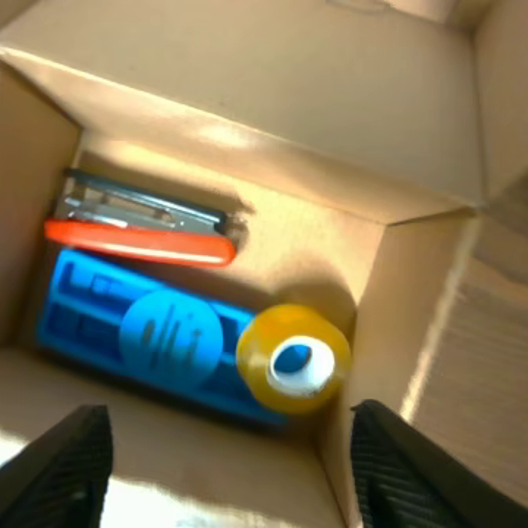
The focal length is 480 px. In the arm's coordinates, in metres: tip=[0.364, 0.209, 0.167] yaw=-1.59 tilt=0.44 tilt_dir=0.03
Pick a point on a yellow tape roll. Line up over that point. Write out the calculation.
Yellow tape roll: at (288, 327)
Where the gripper would land: (236, 329)
Gap right in the picture ≈ 0.026 m
Gap up in the picture ≈ 0.002 m
Picture right, in the arm's axes = (cos(yaw), sin(yaw)) = (cos(-1.59), sin(-1.59)) = (-0.019, -1.000)
Picture up, in the arm's axes = (-sin(yaw), cos(yaw)) = (1.000, -0.019)
Move = gap right * picture right + gap up * picture up = 0.026 * (-0.019, -1.000) + 0.002 * (1.000, -0.019) = (0.002, -0.026) m
New position = tip + move = (0.364, 0.209) + (0.002, -0.026) = (0.366, 0.183) m
Length of the move = sqrt(0.002^2 + (-0.026)^2) = 0.026 m
Lined up to begin with (within 0.02 m)? 0.026 >= 0.02, so no
